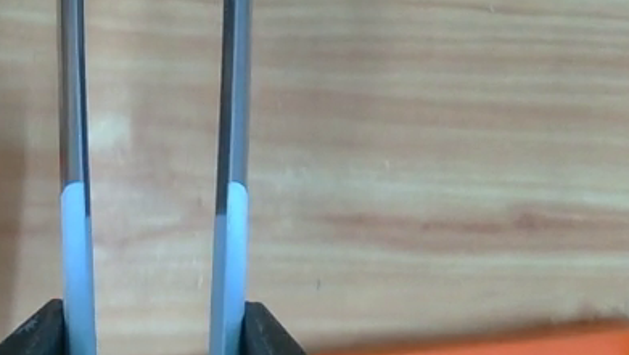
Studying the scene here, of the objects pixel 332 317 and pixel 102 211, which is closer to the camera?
pixel 102 211

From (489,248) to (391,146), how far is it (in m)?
0.076

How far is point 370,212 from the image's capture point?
32.4 centimetres

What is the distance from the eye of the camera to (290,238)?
0.310m

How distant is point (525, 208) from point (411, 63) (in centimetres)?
9.6

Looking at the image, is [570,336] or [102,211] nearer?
[102,211]

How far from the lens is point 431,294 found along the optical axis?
0.345m

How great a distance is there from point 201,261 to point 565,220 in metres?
0.187

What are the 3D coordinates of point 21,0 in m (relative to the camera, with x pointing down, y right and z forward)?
(-0.067, -0.109, 0.249)

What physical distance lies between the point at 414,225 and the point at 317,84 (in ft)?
0.271

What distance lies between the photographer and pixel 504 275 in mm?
361

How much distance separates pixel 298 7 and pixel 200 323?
0.463 ft

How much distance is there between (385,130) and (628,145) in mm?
135

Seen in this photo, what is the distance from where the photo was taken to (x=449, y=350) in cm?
35.4

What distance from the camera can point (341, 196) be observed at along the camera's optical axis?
1.041 feet

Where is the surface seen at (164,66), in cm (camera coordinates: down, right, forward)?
(-4.4, -6.0, 27.5)

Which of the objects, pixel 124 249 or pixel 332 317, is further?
pixel 332 317

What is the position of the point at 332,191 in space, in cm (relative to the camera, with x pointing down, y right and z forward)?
(0.7, 0.7, 31.5)

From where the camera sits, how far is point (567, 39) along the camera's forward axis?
1.157 feet

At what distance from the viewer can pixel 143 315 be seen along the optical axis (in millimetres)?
287

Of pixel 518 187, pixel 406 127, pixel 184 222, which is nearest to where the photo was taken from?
pixel 184 222

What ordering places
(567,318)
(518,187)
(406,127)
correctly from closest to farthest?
(406,127)
(518,187)
(567,318)

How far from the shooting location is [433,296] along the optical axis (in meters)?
0.346
